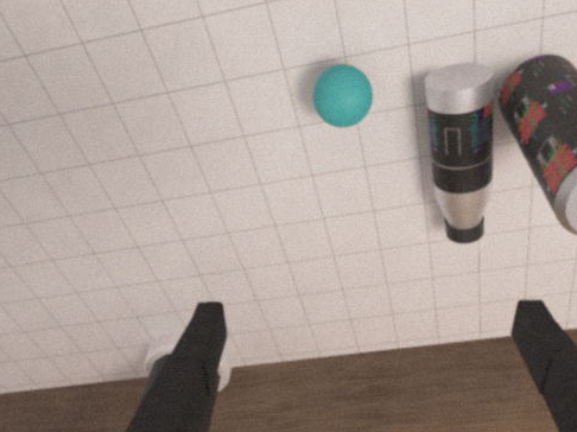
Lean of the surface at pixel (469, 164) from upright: 85 degrees
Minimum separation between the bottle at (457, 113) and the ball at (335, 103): 34 millimeters
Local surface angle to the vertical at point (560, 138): 0 degrees
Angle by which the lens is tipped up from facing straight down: 36 degrees
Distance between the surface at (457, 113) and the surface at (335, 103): 77 millimeters
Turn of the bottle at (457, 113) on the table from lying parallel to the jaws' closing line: 79 degrees
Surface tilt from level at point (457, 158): 16 degrees
